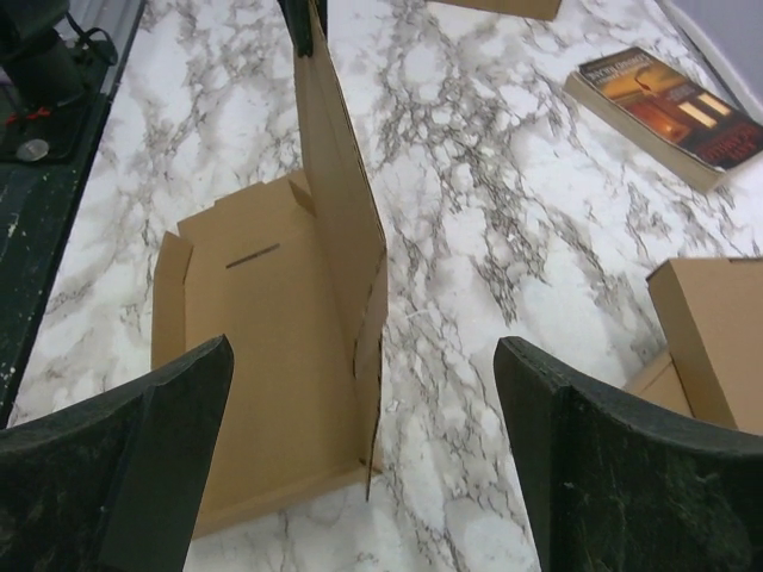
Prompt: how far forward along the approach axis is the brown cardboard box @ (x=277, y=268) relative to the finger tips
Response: 169 mm

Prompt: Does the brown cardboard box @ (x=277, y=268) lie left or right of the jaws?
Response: Left

